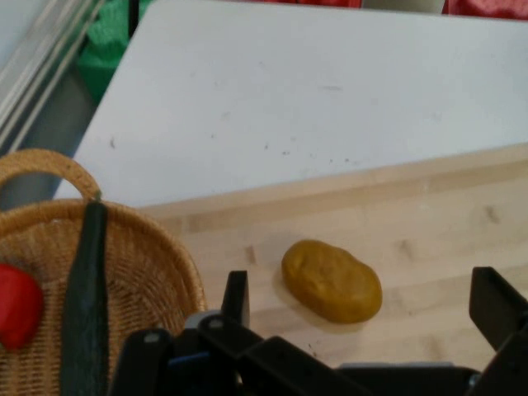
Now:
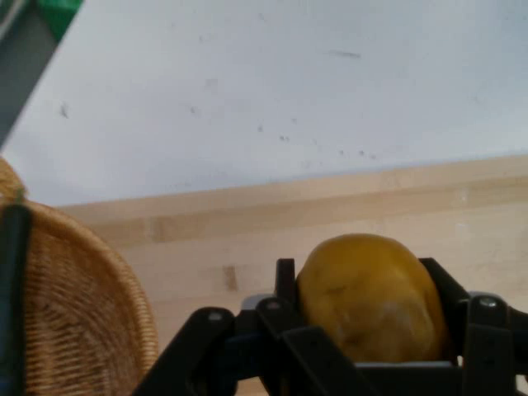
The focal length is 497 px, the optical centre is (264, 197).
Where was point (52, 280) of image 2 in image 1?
[116, 262]
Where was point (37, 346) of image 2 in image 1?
[108, 310]
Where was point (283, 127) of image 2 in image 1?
[283, 144]
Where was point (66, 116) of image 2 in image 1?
[114, 147]
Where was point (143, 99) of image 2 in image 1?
[172, 130]
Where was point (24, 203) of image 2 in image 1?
[101, 202]
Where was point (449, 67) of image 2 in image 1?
[412, 91]
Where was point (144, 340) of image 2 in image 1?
[193, 285]
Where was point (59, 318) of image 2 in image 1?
[122, 289]
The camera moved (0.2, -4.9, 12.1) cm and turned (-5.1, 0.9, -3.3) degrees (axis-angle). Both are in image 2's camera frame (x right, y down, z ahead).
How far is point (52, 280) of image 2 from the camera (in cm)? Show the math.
Match in image 1: (116, 262)
Lens distortion: small
With the camera's turn undone = (116, 262) rotated by (5.1, -0.9, 3.3) degrees = (106, 209)
Parallax in y = 209 - 280 = -71 px
Pixels from centre = 209 - 197 = 12 px
Depth = (focal length * move down - pixels from centre * move ahead) / parallax = (497 * (-4.9) - 12 * 12.1) / (-71) = (-2435.3 - 145.2) / (-71) = -2580.5 / (-71) = 36.3 cm
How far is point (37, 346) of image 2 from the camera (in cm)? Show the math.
Match in image 1: (108, 310)
Lens distortion: small
With the camera's turn undone = (108, 310) rotated by (5.1, -0.9, 3.3) degrees = (97, 256)
Parallax in y = 256 - 346 = -90 px
Pixels from centre = 256 - 197 = 59 px
Depth = (focal length * move down - pixels from centre * move ahead) / parallax = (497 * (-4.9) - 59 * 12.1) / (-90) = (-2435.3 - 713.9) / (-90) = -3149.2 / (-90) = 35.0 cm
